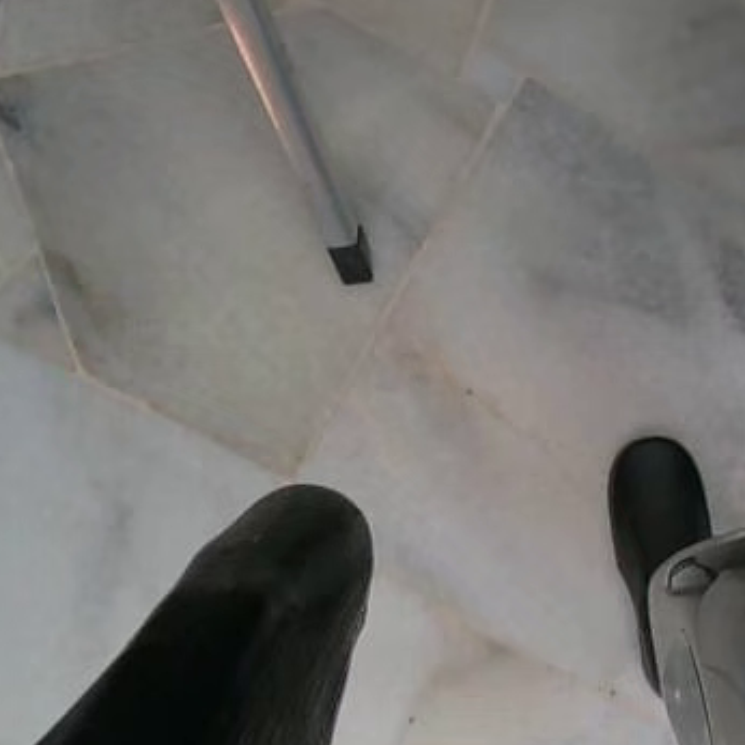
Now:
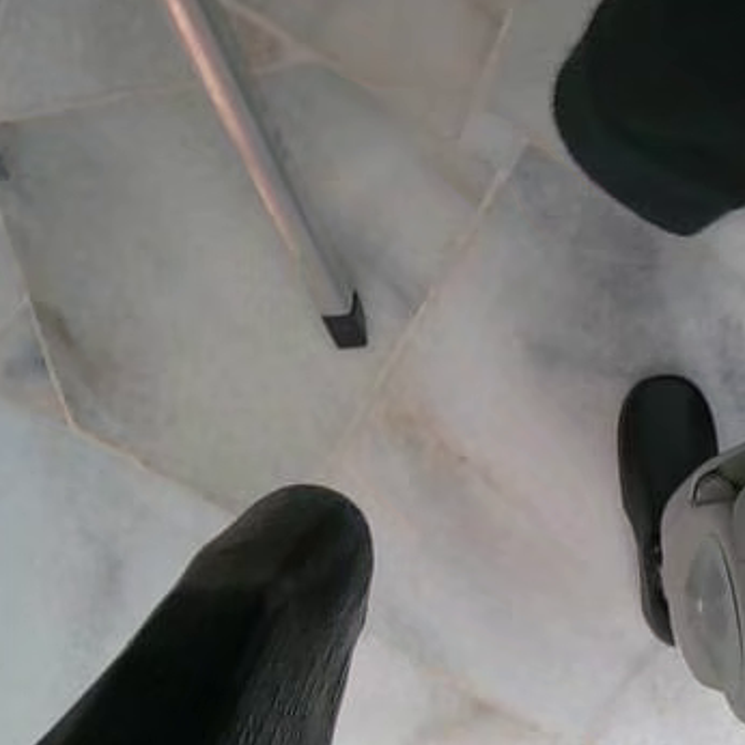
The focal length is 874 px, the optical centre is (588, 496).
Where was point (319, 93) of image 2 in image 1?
[322, 37]
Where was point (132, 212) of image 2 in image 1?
[140, 158]
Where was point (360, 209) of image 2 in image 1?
[364, 148]
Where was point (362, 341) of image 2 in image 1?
[368, 276]
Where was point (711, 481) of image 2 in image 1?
moved
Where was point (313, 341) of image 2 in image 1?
[320, 279]
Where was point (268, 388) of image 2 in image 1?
[275, 328]
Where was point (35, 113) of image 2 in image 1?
[46, 65]
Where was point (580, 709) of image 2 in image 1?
[596, 646]
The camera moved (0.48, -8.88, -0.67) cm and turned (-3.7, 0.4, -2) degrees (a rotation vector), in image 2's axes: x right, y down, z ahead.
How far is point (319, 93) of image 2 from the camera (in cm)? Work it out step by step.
Same point in image 1: (322, 37)
Lens distortion: small
Without the rotation = (322, 37) rotated by (3.7, -0.4, 2) degrees = (323, -48)
Shift in y = -48 - 93 = -141 px
Pixels from centre = -48 - 496 = -544 px
Depth = (focal length × move down - pixels from centre × move ahead) / shift = (874 × (-8.88) - (-544) × (-0.67)) / (-141) = (-7761.12 - 364.48) / (-141) = -8125.6 / (-141) = 57.6 cm
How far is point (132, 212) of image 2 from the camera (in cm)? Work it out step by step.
Same point in image 1: (140, 158)
Lens distortion: small
Without the rotation = (140, 158) rotated by (3.7, -0.4, 2) degrees = (133, 74)
Shift in y = 74 - 212 = -138 px
Pixels from centre = 74 - 496 = -422 px
Depth = (focal length × move down - pixels from centre × move ahead) / shift = (874 × (-8.88) - (-422) × (-0.67)) / (-138) = (-7761.12 - 282.74) / (-138) = -8043.86 / (-138) = 58.3 cm
